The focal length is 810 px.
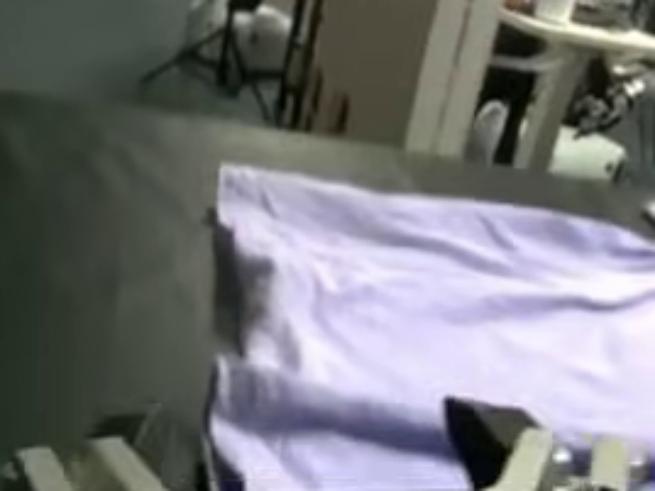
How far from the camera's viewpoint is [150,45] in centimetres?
395.7

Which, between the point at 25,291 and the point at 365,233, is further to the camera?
the point at 365,233

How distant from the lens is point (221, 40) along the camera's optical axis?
148.38 inches

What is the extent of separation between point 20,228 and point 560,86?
4.525ft

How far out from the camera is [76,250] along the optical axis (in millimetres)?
379

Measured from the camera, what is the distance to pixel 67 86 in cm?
310.3

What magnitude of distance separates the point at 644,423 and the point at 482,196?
0.802 ft

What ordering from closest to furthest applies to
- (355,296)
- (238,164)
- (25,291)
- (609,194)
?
1. (25,291)
2. (355,296)
3. (238,164)
4. (609,194)

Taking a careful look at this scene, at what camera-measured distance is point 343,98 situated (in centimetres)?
171.3

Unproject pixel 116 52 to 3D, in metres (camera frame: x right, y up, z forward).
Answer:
(-0.995, 0.904, 3.690)

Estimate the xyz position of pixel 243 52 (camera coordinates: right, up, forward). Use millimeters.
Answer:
(-396, 894, 3689)

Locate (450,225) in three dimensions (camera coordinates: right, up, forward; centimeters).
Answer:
(7.2, 1.2, 47.8)

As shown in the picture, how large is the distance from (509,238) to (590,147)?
107.87 inches

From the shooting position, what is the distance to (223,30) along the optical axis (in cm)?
347.8

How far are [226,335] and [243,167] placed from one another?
197 mm

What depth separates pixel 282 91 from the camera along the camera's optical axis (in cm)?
337.5

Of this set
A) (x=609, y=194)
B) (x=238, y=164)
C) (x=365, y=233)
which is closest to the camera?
(x=365, y=233)

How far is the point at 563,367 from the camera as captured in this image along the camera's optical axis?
37.9 cm

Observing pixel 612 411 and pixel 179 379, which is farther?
pixel 612 411

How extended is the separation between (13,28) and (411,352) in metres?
3.818

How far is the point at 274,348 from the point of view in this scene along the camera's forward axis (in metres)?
0.331

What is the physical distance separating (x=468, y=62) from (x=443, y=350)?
1038 millimetres

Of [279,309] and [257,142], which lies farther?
[257,142]
